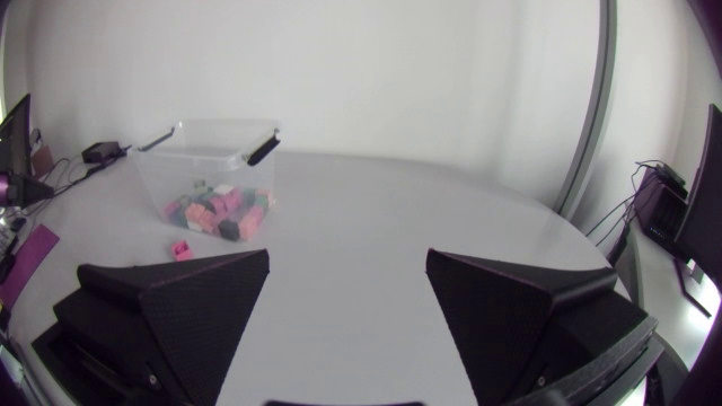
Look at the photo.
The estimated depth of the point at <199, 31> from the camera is 58.6 cm.
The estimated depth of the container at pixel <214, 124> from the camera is 47.9 cm.
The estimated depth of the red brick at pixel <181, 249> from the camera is 37.1 cm.
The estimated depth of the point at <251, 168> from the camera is 39.2 cm.
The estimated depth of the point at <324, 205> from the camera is 54.5 cm.
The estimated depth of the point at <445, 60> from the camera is 60.5 cm.
